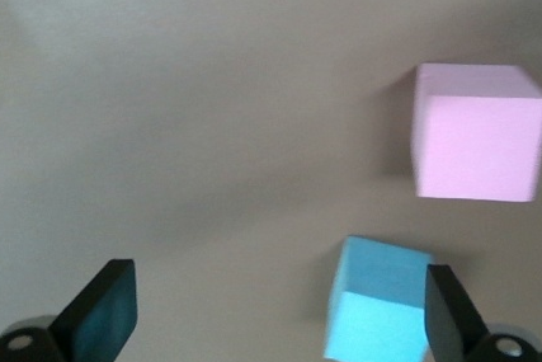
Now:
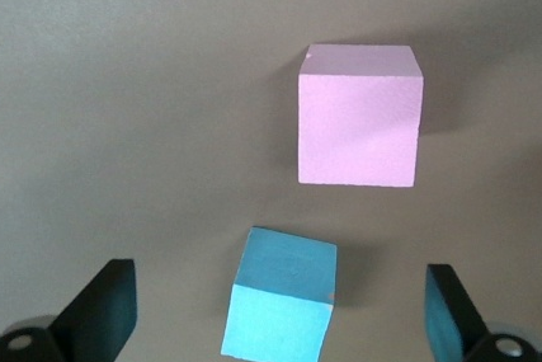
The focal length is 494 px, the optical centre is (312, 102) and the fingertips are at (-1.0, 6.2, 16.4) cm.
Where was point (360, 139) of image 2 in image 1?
[481, 157]
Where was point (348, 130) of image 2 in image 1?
[470, 148]
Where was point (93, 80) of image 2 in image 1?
[202, 87]
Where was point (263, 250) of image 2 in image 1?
[365, 259]
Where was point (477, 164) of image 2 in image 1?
out of view
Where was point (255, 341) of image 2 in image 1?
[360, 345]
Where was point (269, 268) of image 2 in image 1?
[374, 276]
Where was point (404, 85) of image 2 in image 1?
[526, 107]
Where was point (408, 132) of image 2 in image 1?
[526, 151]
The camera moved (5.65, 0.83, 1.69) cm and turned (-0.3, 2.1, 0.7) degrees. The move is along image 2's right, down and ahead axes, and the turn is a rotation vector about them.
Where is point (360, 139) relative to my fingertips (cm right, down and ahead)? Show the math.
In image 1: (481, 157)
Lens distortion: small
With the camera's turn undone = (481, 157) rotated by (0.3, -2.1, -0.7) degrees = (462, 152)
Parallax in x = 462 - 360 = 102 px
Pixels from centre = 462 - 312 = 150 px
Depth = (focal length × move right - pixels from centre × move ahead) / parallax = (494 × 5.65 - 150 × 1.69) / 102 = (2791.1 - 253.5) / 102 = 2537.6 / 102 = 24.9 cm
Right of the camera = (x - centre x) × depth / focal length = (360 - 312) × 24.9 / 494 = 2.4 cm
Down from the camera = (y - centre y) × depth / focal length = (139 - 102) × 24.9 / 494 = 1.9 cm
From the fingertips = (right, down, depth) - fingertips = (2.4, 1.9, 24.9) - (-1.0, 6.2, 16.4) = (3.4, -4.3, 8.5) cm
Would the fingertips close on that exact spot? no
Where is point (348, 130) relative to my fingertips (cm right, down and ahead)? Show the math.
In image 1: (470, 148)
Lens distortion: small
With the camera's turn undone = (470, 148) rotated by (0.3, -2.1, -0.7) degrees = (451, 143)
Parallax in x = 451 - 348 = 103 px
Pixels from centre = 451 - 312 = 139 px
Depth = (focal length × move right - pixels from centre × move ahead) / parallax = (494 × 5.65 - 139 × 1.69) / 103 = (2791.1 - 234.91) / 103 = 2556.19 / 103 = 24.8 cm
Right of the camera = (x - centre x) × depth / focal length = (348 - 312) × 24.8 / 494 = 1.8 cm
Down from the camera = (y - centre y) × depth / focal length = (130 - 102) × 24.8 / 494 = 1.4 cm
From the fingertips = (right, down, depth) - fingertips = (1.8, 1.4, 24.8) - (-1.0, 6.2, 16.4) = (2.8, -4.8, 8.4) cm
Would the fingertips close on that exact spot? no
